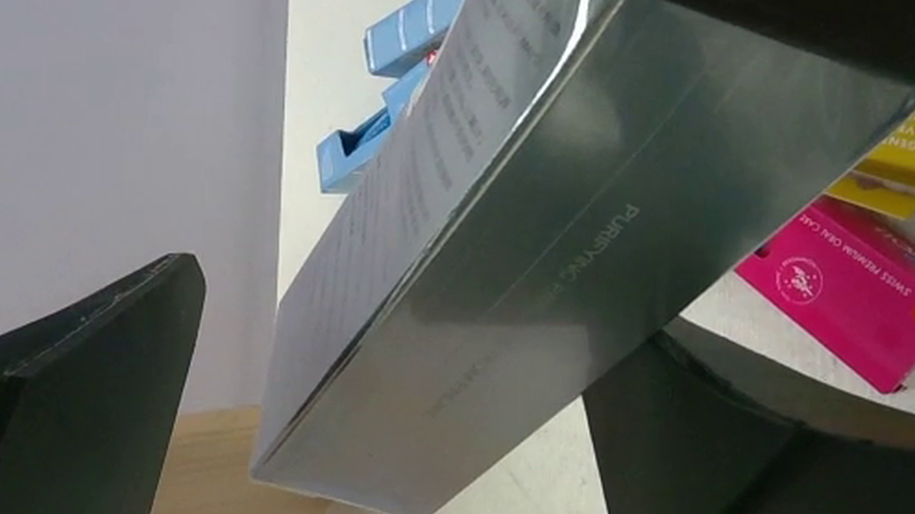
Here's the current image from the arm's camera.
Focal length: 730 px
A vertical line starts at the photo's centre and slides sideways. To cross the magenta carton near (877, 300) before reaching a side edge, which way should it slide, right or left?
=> Right
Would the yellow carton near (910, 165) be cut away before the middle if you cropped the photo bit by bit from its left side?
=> No
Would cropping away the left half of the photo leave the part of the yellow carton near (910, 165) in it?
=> Yes
